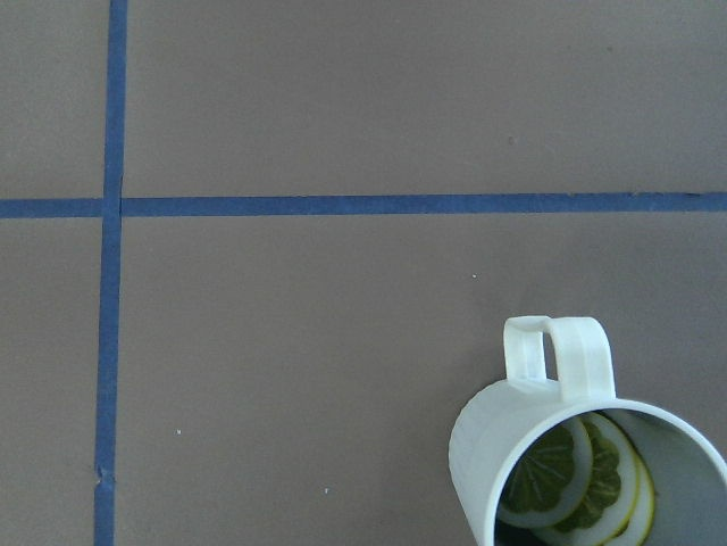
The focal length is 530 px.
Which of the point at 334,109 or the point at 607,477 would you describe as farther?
the point at 334,109

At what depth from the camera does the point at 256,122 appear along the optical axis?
0.28 metres

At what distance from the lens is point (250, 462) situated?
0.27 metres

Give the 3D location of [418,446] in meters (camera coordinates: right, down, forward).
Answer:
(0.027, 0.085, 0.265)

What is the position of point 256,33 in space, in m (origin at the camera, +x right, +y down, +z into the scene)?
(-0.058, -0.129, 0.282)

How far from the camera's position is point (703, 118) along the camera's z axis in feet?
0.90

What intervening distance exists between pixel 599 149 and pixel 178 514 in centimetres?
28.3

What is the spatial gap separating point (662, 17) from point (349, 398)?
26.0 cm

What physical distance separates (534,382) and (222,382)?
15.1cm

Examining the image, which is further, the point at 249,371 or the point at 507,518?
the point at 249,371

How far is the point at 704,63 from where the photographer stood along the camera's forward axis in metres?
0.28

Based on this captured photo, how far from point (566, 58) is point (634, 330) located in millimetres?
146

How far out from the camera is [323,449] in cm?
26.5

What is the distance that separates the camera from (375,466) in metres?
0.26

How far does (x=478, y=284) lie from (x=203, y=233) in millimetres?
144

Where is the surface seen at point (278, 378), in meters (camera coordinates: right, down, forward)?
(-0.043, 0.052, 0.268)

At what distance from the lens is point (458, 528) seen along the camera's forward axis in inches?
10.29

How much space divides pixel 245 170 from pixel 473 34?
14.0 centimetres

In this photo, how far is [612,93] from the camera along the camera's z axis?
0.28m

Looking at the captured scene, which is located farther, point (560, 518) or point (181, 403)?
point (181, 403)

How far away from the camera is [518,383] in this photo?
9.39 inches
